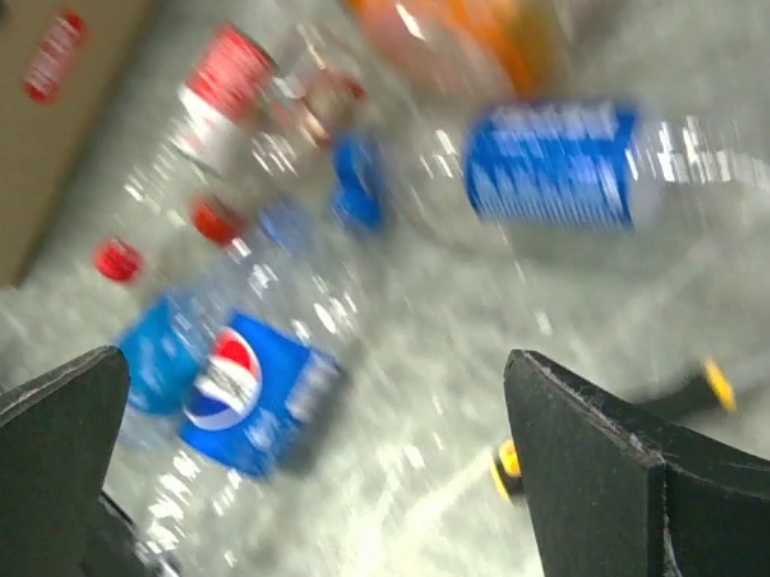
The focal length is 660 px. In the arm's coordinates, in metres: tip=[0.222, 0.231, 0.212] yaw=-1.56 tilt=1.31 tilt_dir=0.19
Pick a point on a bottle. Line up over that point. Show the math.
Bottle: at (506, 169)
Spot straight below the gripper: (566, 455)
Gap right in the image ≈ 0.004 m
Gap up in the image ≈ 0.121 m
Image right, in the arm's axes = (cos(yaw), sin(yaw)) = (cos(-1.56), sin(-1.56)) = (0.011, -1.000)
Image up, in the arm's axes = (-sin(yaw), cos(yaw)) = (1.000, 0.011)
Move = gap right × image right + gap up × image up = 0.004 × (0.011, -1.000) + 0.121 × (1.000, 0.011) = (0.121, -0.003) m
Target = tip + move = (0.222, 0.231) + (0.121, -0.003) = (0.343, 0.228) m
Length of the move = √(0.121² + (-0.003)²) = 0.121 m
Already lined up (within 0.02 m)? 0.121 ≥ 0.02, so no
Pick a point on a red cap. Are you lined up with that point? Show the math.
Red cap: at (117, 260)
Spot straight below the gripper: (566, 455)
Gap right in the image ≈ -0.272 m
Gap up in the image ≈ 0.143 m
Image right, in the arm's axes = (cos(yaw), sin(yaw)) = (cos(-1.56), sin(-1.56)) = (0.011, -1.000)
Image up, in the arm's axes = (-sin(yaw), cos(yaw)) = (1.000, 0.011)
Move = gap right × image right + gap up × image up = -0.272 × (0.011, -1.000) + 0.143 × (1.000, 0.011) = (0.140, 0.274) m
Target = tip + move = (0.222, 0.231) + (0.140, 0.274) = (0.362, 0.505) m
Length of the move = √(0.140² + 0.274²) = 0.308 m
Lined up (within 0.02 m)? 0.308 ≥ 0.02, so no
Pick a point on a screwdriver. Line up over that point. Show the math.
Screwdriver: at (716, 384)
Spot straight below the gripper: (566, 455)
Gap right in the image ≈ 0.067 m
Gap up in the image ≈ 0.021 m
Image right, in the arm's axes = (cos(yaw), sin(yaw)) = (cos(-1.56), sin(-1.56)) = (0.011, -1.000)
Image up, in the arm's axes = (-sin(yaw), cos(yaw)) = (1.000, 0.011)
Move = gap right × image right + gap up × image up = 0.067 × (0.011, -1.000) + 0.021 × (1.000, 0.011) = (0.022, -0.067) m
Target = tip + move = (0.222, 0.231) + (0.022, -0.067) = (0.244, 0.164) m
Length of the move = √(0.022² + (-0.067)²) = 0.071 m
Already lined up (within 0.02 m)? 0.071 ≥ 0.02, so no
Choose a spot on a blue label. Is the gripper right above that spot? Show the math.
Blue label: at (545, 164)
Spot straight below the gripper: (566, 455)
Gap right in the image ≈ 0.022 m (measured in the arm's xy plane; from this camera angle, the point appears left of the landing spot)
Gap up in the image ≈ 0.117 m
Image right, in the arm's axes = (cos(yaw), sin(yaw)) = (cos(-1.56), sin(-1.56)) = (0.011, -1.000)
Image up, in the arm's axes = (-sin(yaw), cos(yaw)) = (1.000, 0.011)
Move = gap right × image right + gap up × image up = 0.022 × (0.011, -1.000) + 0.117 × (1.000, 0.011) = (0.117, -0.021) m
Target = tip + move = (0.222, 0.231) + (0.117, -0.021) = (0.339, 0.210) m
Length of the move = √(0.117² + (-0.021)²) = 0.119 m
Lined up (within 0.02 m)? 0.119 ≥ 0.02, so no
